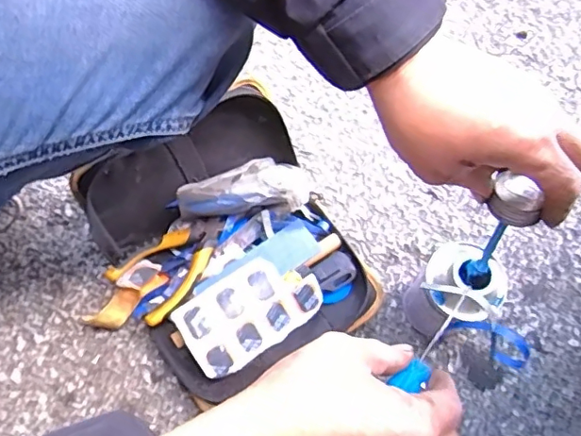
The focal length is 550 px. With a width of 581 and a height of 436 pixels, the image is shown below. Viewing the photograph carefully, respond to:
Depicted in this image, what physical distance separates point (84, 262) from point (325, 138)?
0.282 metres

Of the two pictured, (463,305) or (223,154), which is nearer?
(463,305)

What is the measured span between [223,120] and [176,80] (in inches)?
7.76

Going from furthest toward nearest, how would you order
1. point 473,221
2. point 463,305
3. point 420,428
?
point 473,221
point 463,305
point 420,428

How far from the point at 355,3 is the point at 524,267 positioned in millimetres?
379

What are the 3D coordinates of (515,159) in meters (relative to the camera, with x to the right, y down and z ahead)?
(0.118, -0.031, 0.286)

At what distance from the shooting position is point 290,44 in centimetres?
63.5

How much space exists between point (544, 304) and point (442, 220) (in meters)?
0.127

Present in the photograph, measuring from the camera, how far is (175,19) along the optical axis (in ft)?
0.927

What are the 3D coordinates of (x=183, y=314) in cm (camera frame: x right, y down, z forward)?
(-9.2, 8.3, 46.8)

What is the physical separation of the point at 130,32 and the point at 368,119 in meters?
0.368

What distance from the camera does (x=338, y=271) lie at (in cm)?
50.9

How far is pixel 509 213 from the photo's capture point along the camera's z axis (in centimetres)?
34.6

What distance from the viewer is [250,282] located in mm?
480

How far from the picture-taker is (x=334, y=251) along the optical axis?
52.0 cm

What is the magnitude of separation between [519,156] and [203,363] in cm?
30.6

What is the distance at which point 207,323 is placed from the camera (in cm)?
46.3

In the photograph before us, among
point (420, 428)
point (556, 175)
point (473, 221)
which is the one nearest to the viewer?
point (420, 428)

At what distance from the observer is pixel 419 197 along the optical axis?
574mm

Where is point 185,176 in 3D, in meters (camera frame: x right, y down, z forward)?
(-0.099, -0.039, 0.515)

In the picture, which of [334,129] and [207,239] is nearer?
[207,239]

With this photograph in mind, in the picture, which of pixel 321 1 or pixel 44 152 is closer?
pixel 321 1

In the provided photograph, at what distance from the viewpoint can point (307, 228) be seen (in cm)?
52.7
